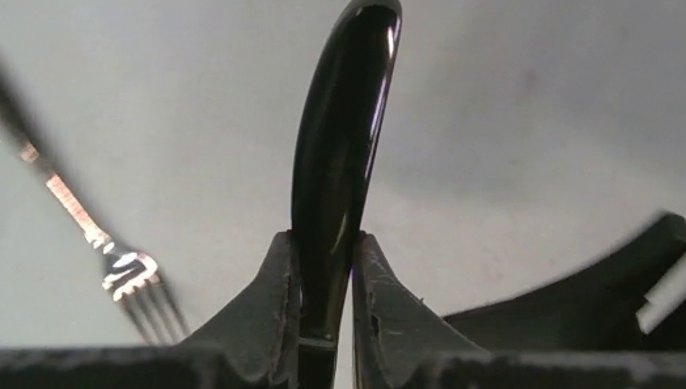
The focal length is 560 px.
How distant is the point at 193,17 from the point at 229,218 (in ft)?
0.347

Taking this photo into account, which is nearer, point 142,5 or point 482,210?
point 142,5

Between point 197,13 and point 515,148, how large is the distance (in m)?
0.207

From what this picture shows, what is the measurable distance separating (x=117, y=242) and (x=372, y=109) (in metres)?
0.214

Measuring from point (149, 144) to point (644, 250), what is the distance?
9.14 inches

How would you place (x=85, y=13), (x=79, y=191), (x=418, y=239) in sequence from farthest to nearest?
(x=418, y=239) > (x=79, y=191) > (x=85, y=13)

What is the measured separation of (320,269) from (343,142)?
1.06 inches

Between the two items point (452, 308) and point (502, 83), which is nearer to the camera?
point (502, 83)

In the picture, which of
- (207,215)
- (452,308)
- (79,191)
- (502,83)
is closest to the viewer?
(79,191)

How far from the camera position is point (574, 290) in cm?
26.0

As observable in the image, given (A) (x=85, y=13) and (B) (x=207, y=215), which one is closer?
(A) (x=85, y=13)

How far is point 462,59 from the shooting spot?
12.31 inches

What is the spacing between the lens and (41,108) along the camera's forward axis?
0.817 feet

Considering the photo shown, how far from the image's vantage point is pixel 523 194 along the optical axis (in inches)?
14.53

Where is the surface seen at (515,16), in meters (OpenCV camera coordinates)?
(0.097, -0.100, 0.313)

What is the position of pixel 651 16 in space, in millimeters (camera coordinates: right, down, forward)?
(192, -111, 346)

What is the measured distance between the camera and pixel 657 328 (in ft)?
0.826

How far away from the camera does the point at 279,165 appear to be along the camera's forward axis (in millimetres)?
301

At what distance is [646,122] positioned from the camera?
38.2cm

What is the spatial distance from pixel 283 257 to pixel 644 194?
371 mm

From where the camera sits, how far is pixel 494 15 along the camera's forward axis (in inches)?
12.12

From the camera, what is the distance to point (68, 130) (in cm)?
25.7

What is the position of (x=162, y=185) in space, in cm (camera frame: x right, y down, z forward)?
(-9.1, -0.5, 28.4)
